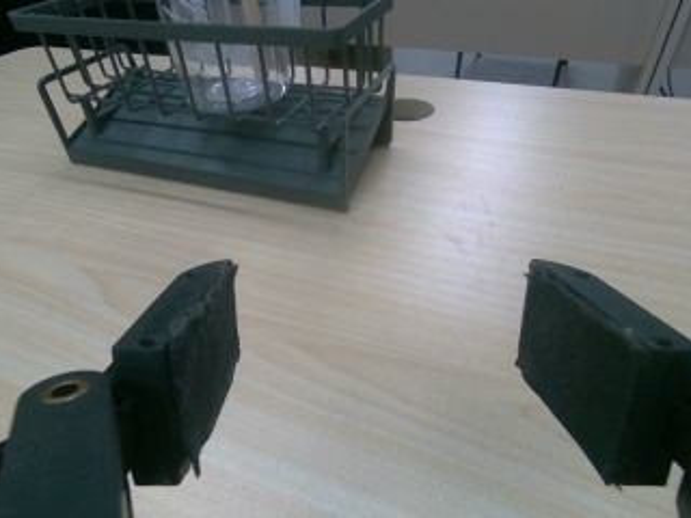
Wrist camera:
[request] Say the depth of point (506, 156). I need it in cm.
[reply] 33.0cm
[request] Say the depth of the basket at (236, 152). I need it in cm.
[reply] 31.1cm
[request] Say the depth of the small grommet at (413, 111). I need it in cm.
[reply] 39.8cm
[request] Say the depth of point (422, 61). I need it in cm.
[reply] 219.9cm
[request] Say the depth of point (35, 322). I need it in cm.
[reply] 22.8cm
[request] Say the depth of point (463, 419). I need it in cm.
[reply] 17.8cm
